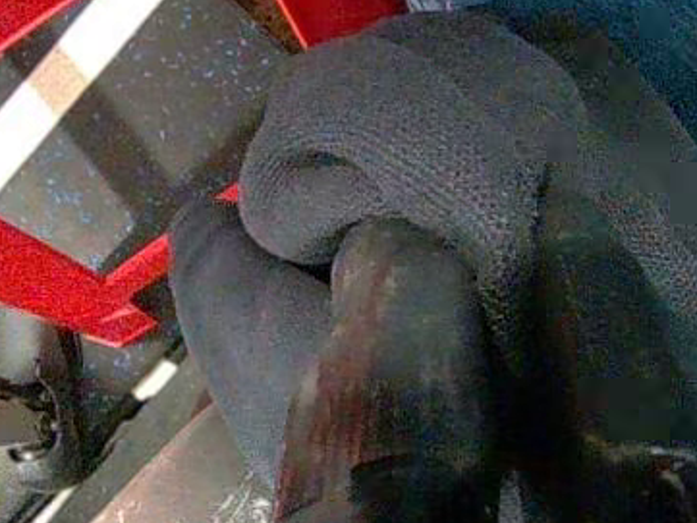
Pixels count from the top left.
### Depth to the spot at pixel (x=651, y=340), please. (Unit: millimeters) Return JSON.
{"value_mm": 61}

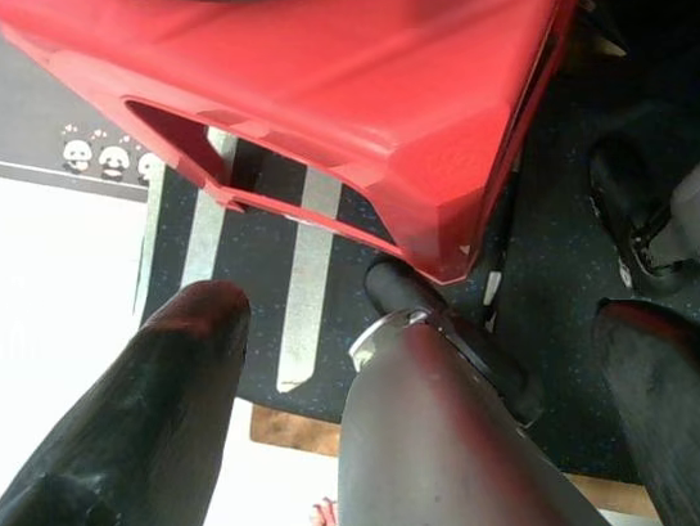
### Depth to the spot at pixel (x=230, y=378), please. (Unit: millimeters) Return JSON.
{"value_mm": 88}

